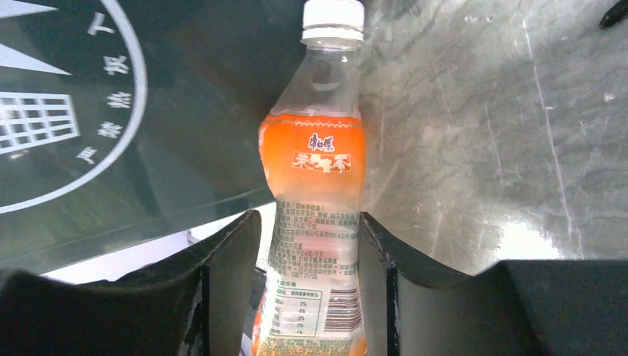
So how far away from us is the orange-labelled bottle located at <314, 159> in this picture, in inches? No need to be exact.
5 in
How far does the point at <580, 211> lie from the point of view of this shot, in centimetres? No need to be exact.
12 cm
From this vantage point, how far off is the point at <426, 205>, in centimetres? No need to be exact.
18 cm
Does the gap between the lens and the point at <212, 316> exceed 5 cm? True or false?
true
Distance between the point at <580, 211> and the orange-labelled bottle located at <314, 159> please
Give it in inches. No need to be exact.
4 in
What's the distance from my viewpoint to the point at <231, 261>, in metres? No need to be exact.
0.10 m
